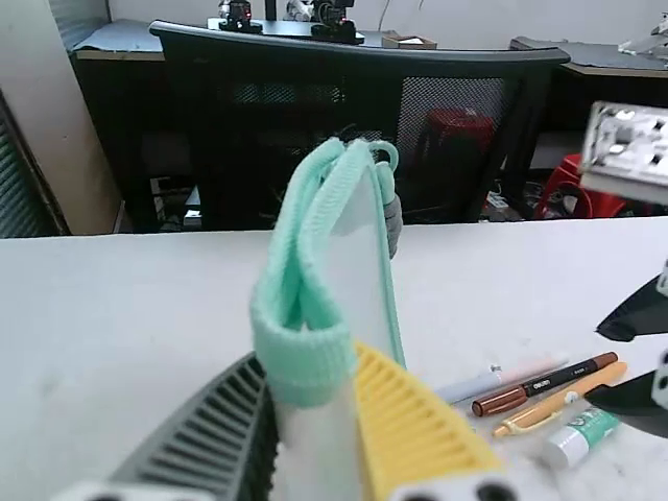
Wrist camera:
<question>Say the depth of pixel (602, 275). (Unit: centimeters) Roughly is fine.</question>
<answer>Around 43 cm.</answer>
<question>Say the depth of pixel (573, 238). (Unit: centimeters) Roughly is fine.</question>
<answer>Around 48 cm.</answer>
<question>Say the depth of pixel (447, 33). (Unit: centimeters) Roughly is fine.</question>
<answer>Around 189 cm.</answer>
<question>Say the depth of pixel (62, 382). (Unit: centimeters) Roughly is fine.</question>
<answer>Around 32 cm.</answer>
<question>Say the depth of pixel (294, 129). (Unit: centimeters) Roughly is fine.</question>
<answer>Around 64 cm.</answer>
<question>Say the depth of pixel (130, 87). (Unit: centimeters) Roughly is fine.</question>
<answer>Around 149 cm.</answer>
